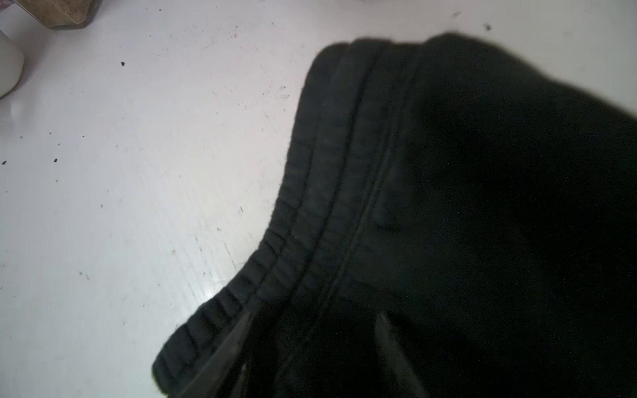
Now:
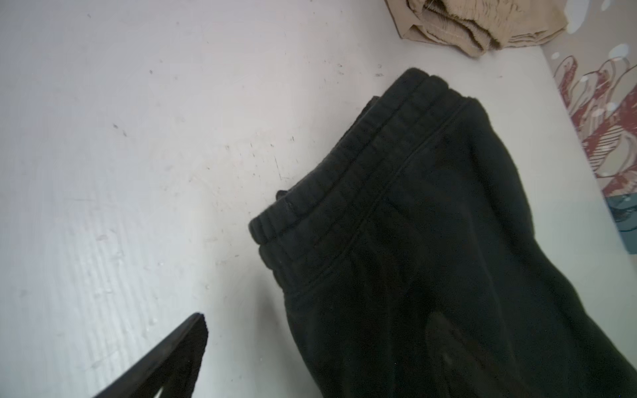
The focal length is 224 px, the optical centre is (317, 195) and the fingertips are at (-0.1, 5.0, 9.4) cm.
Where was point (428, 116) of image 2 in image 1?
[362, 125]
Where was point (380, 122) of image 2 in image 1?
[304, 169]
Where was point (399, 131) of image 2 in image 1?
[332, 167]
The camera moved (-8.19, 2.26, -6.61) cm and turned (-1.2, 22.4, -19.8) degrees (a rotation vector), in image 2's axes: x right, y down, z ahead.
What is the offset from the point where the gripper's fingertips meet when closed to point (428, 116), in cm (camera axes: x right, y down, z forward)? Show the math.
Same point in image 1: (362, 125)
Lens distortion: small
Corrected for the turn = (362, 125) rotated by (1.2, -22.4, 19.8) degrees = (297, 126)
Parallax in x = 297 − 428 = -131 px
Pixels from centre = 297 − 317 = -20 px
Depth = (focal length × move right − pixels from centre × move ahead) ÷ parallax = (224 × (-8.19) − (-20) × (-6.61)) ÷ (-131) = (-1834.56 − 132.2) ÷ (-131) = -1966.76 ÷ (-131) = 15.0 cm
Right of the camera ≈ 7.5 cm
Down from the camera ≈ -4.9 cm
From the fingertips = (right, down, depth) − fingertips = (7.5, -4.9, 15.0) − (-0.1, 5.0, 9.4) = (7.6, -9.9, 5.6) cm
If I closed now, would that point be between the fingertips? no
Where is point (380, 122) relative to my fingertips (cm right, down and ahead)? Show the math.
Same point in image 1: (304, 169)
Lens distortion: small
Corrected for the turn = (304, 169) rotated by (1.2, -22.4, 19.8) degrees = (223, 142)
Parallax in x = 223 − 380 = -157 px
Pixels from centre = 223 − 317 = -94 px
Depth = (focal length × move right − pixels from centre × move ahead) ÷ parallax = (224 × (-8.19) − (-94) × (-6.61)) ÷ (-157) = (-1834.56 − 621.34) ÷ (-157) = -2455.9 ÷ (-157) = 15.6 cm
Right of the camera ≈ 4.4 cm
Down from the camera ≈ -4.7 cm
From the fingertips = (right, down, depth) − fingertips = (4.4, -4.7, 15.6) − (-0.1, 5.0, 9.4) = (4.5, -9.7, 6.2) cm
If I closed now, would that point be between the fingertips? no
